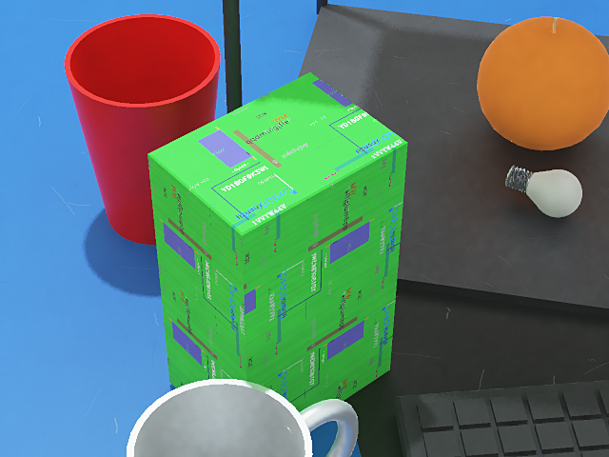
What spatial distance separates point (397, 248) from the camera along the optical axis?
656 mm

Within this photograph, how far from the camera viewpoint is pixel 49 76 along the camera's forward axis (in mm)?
909

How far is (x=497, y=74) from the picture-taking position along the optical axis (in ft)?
2.64

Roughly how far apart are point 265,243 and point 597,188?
31.0 cm

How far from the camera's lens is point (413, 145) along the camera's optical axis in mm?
847

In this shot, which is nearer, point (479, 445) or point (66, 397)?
point (479, 445)

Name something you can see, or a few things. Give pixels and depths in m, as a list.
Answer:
- cup (136,130): 0.718 m
- box (281,245): 0.589 m

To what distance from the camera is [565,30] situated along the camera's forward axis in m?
0.81

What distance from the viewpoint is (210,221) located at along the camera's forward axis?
22.97 inches

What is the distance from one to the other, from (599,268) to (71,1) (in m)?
0.44

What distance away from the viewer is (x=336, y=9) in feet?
3.13

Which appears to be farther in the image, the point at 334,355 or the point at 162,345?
the point at 162,345

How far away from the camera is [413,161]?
83.6 centimetres

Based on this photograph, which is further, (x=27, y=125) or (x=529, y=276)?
(x=27, y=125)

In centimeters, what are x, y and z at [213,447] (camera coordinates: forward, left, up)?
(63.3, 4.3, -10.4)

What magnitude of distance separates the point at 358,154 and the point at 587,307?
8.34 inches

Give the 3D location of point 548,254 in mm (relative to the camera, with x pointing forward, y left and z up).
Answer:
(776, -141, -15)

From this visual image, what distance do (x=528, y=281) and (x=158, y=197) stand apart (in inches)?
9.70
